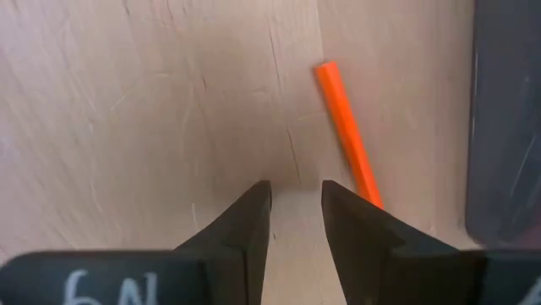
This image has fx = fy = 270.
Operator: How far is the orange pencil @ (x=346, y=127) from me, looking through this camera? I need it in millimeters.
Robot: 102
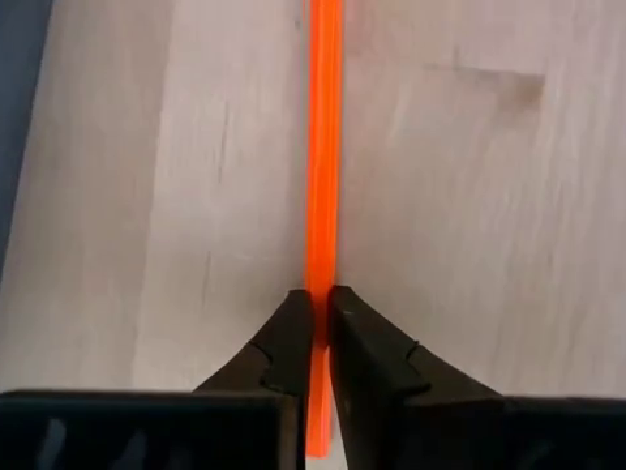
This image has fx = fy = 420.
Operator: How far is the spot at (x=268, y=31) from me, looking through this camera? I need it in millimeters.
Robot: 101
